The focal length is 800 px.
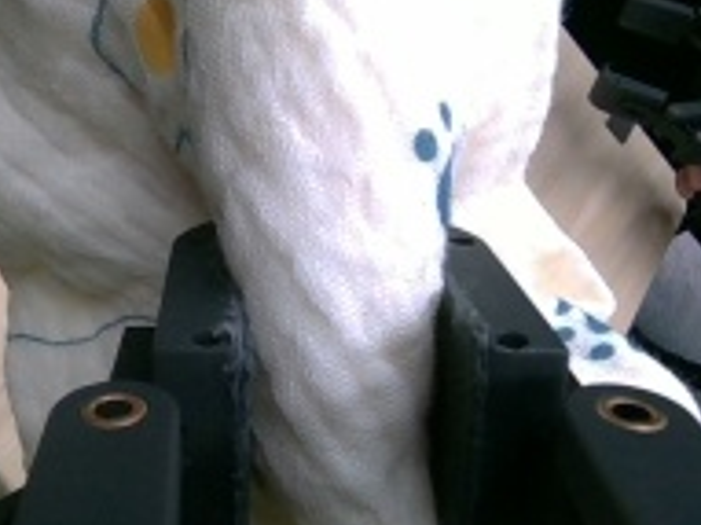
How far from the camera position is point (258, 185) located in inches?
3.17

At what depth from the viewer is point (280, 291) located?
0.082m

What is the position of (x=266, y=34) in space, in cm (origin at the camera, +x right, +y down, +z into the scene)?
(-0.8, -2.2, 7.7)

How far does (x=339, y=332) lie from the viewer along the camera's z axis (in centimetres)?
8.3

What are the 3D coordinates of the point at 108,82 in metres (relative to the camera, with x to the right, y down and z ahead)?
(-0.029, -0.022, 0.093)

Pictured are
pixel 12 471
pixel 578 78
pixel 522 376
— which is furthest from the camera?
pixel 578 78

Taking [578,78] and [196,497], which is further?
[578,78]

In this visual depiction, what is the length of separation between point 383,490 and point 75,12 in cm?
6.5

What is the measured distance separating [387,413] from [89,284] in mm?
47

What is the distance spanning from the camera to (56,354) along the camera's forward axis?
11.3 cm

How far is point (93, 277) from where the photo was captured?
4.17 inches

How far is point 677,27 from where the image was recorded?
531 millimetres

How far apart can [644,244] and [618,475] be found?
545 millimetres

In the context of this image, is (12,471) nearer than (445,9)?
No

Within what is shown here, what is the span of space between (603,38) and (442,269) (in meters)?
0.637

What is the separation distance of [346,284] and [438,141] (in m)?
0.018

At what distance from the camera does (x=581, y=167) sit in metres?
0.564

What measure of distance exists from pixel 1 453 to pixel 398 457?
225 millimetres

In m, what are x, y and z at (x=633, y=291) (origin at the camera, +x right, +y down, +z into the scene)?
(0.183, 0.019, 0.550)

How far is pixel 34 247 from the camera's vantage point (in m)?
0.105

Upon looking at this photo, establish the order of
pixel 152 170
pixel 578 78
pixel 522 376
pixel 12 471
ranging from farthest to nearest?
1. pixel 578 78
2. pixel 12 471
3. pixel 152 170
4. pixel 522 376

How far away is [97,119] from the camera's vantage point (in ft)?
0.310

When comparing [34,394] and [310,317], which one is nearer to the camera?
[310,317]
